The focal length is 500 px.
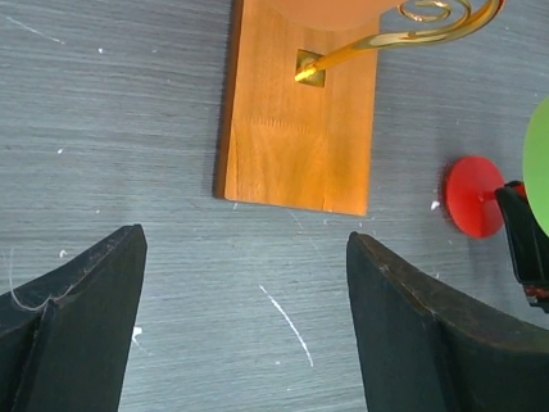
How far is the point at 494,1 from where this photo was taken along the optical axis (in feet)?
0.812

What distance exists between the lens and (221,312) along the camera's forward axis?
36.4 cm

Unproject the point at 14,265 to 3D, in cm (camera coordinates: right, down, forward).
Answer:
(-16.0, 3.6, 30.3)

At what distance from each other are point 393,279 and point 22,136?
276mm

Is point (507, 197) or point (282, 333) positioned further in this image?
point (507, 197)

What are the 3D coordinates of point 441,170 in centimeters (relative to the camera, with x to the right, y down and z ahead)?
(15.1, -3.3, 46.0)

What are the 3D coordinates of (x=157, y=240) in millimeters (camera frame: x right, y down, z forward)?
(-81, 24, 343)

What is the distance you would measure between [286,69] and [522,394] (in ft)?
1.091

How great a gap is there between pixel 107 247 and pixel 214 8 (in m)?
0.287

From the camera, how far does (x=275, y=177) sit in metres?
0.362

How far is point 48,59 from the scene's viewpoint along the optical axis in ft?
1.021

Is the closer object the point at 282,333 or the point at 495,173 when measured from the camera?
the point at 282,333

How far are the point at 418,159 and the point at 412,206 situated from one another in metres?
0.042

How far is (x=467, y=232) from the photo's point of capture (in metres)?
0.459

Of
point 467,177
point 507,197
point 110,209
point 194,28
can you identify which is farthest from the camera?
point 467,177

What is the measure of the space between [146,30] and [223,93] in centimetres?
7.0

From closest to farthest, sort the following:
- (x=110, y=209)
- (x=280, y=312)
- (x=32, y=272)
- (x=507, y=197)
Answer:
(x=32, y=272) → (x=110, y=209) → (x=280, y=312) → (x=507, y=197)

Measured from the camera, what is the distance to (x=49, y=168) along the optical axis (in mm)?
312

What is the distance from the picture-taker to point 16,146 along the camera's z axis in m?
0.303

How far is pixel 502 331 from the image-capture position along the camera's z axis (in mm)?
77

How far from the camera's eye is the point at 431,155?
45.5 cm

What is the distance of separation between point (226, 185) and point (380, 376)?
245 mm

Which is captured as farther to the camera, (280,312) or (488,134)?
(488,134)
